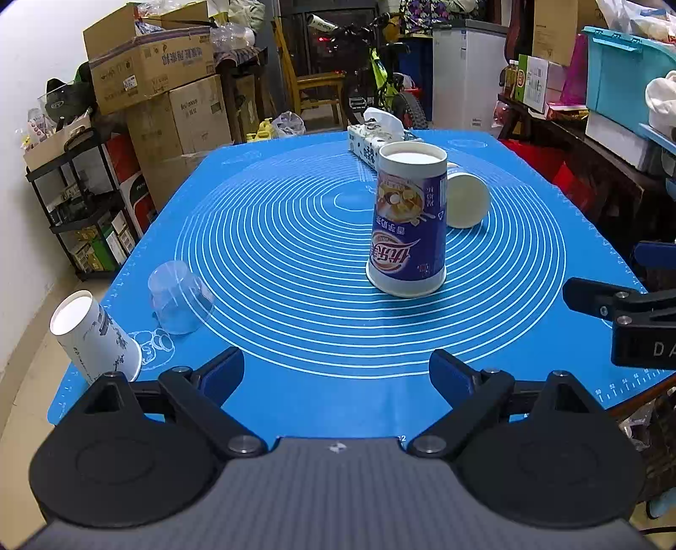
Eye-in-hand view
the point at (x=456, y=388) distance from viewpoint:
4.2 inches
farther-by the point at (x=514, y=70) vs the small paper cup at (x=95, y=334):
30.0 inches
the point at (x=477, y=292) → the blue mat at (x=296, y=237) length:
8.3 inches
